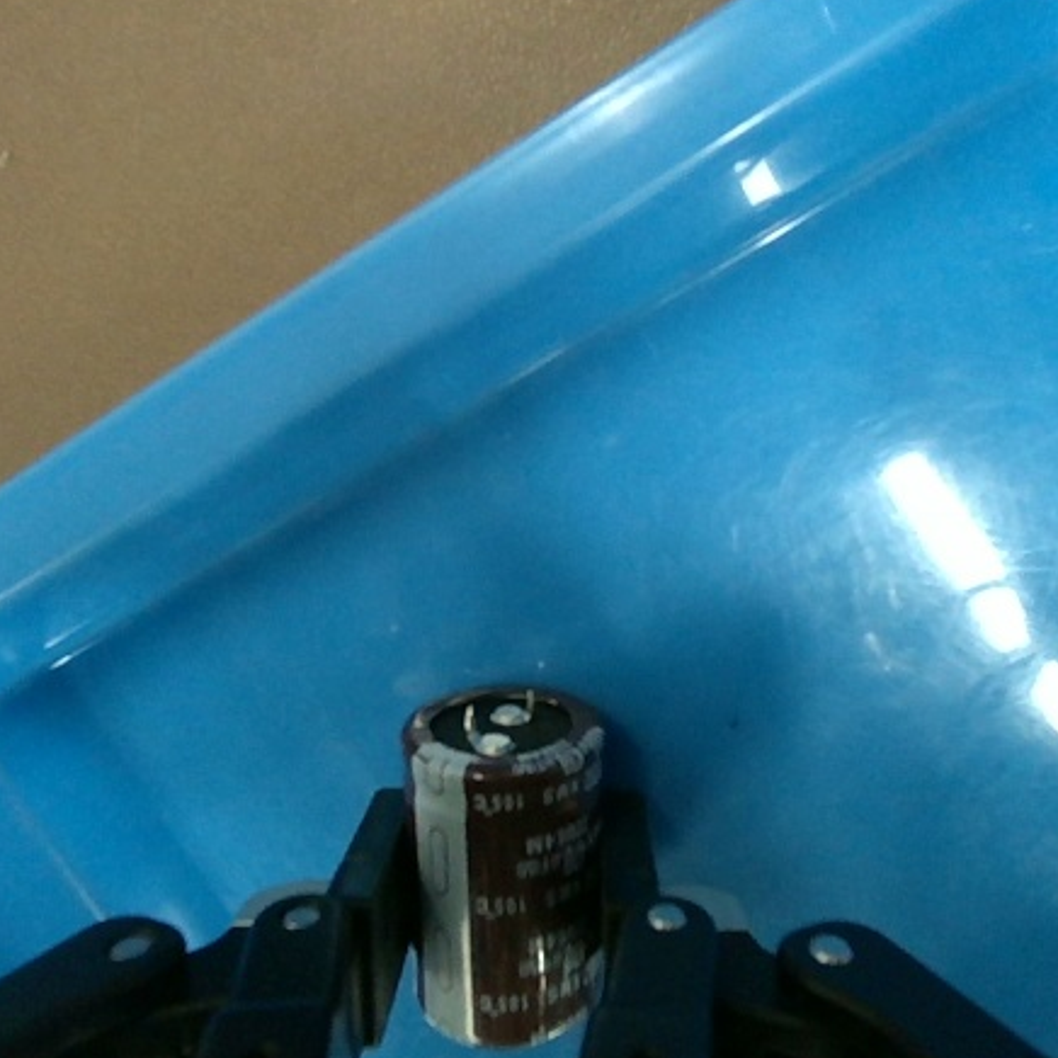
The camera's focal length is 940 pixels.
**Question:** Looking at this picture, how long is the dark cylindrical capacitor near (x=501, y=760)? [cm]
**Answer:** 5.1 centimetres

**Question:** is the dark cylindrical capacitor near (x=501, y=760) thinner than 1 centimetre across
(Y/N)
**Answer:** N

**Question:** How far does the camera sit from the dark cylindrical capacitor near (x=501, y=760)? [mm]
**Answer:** 130 millimetres

